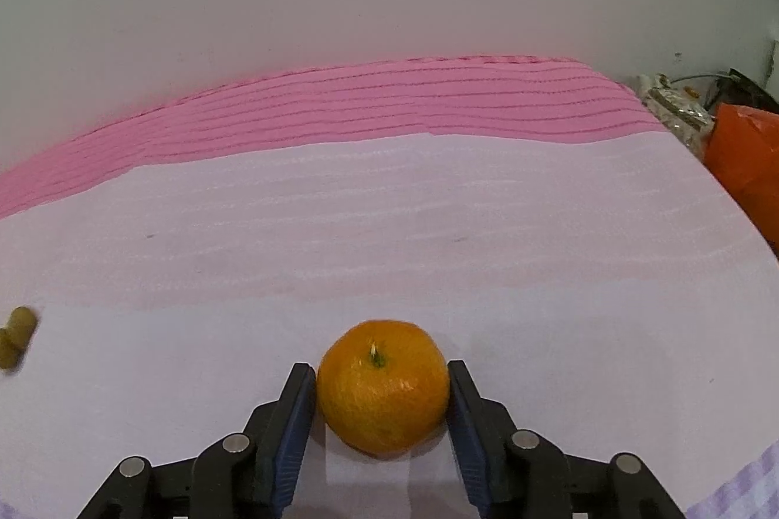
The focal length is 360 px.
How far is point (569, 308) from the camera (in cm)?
14.1
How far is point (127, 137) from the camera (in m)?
0.279
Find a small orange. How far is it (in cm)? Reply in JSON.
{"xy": [382, 387], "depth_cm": 9.7}
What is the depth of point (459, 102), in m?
0.261
